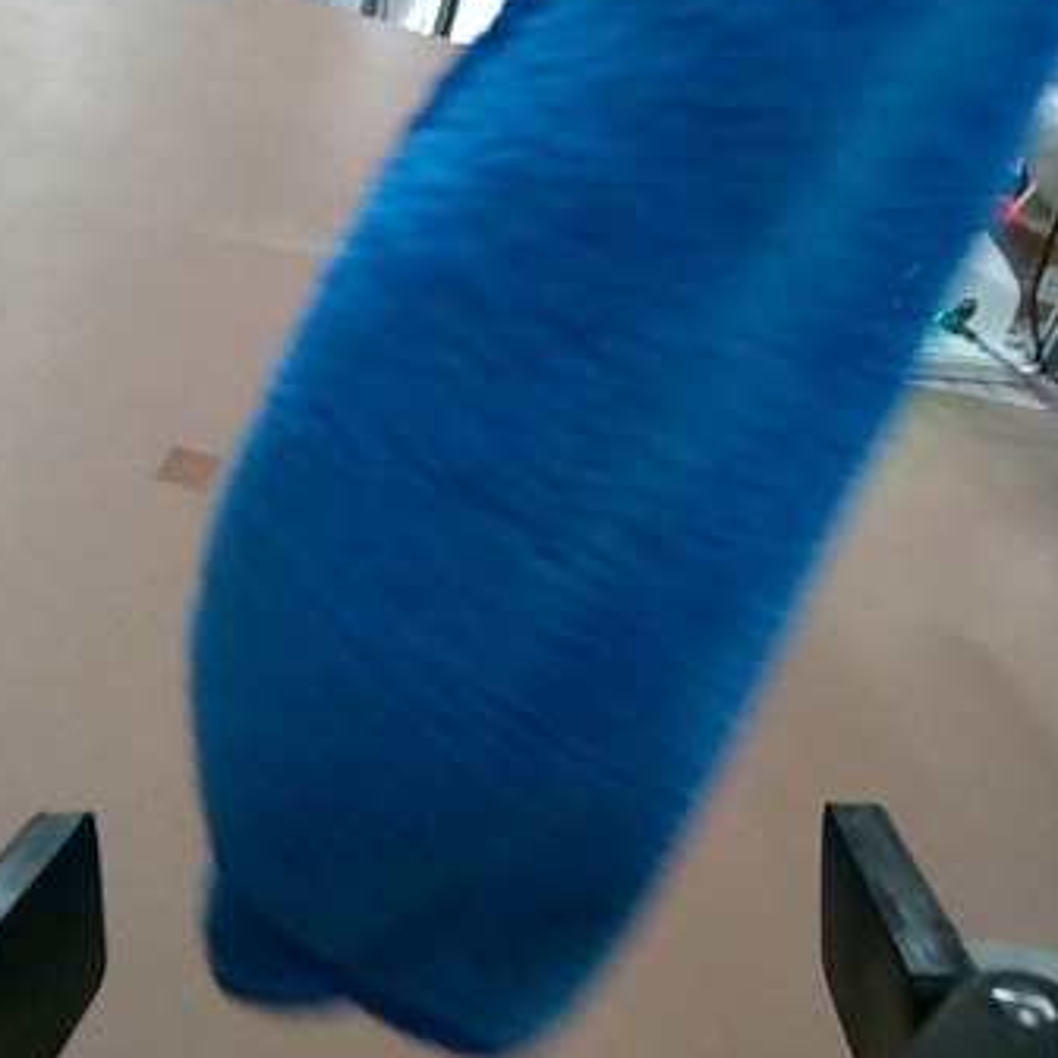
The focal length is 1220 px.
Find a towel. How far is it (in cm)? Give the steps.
Position in the image: (634, 395)
Edge pixels: (406, 132), (904, 381)
Size in the image = sqrt((904 - 406)**2 + (381 - 132)**2) = 557 px
Real size ~ 6.0 cm
Distance from the camera = focal length * real size / size in the image = 1220 * 6.0 / 557 = 13.1 cm
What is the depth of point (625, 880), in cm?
13.3
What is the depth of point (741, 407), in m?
0.124
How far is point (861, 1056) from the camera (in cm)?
13.0
